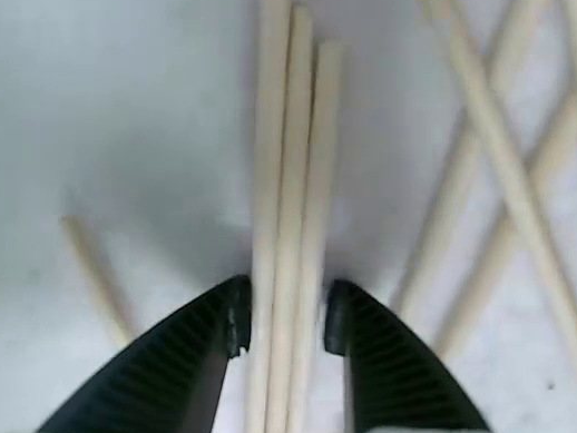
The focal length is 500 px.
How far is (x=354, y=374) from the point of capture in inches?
3.90

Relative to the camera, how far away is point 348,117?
0.129 metres

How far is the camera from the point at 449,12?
11.9 centimetres

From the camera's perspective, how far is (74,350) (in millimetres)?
150

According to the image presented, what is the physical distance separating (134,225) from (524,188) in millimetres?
103

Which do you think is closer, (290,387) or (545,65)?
(545,65)

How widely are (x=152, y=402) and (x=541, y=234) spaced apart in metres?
0.107

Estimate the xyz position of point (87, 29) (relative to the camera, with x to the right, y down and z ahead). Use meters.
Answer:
(-0.047, -0.044, 0.118)

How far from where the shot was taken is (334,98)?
0.125 metres

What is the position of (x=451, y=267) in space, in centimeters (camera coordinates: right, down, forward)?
(4.6, 1.5, 14.6)

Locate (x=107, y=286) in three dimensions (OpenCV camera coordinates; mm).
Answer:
(-52, 20, 143)

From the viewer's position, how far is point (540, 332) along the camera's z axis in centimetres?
15.3

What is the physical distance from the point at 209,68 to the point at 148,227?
0.046 m

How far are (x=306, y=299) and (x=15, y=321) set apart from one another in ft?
0.280

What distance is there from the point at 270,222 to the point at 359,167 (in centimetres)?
2.8

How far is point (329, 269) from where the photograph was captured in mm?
145

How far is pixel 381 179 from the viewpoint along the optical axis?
0.136 meters

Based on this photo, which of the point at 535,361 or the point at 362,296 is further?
the point at 535,361

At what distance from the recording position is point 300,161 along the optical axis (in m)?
0.131

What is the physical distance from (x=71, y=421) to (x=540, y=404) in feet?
0.472
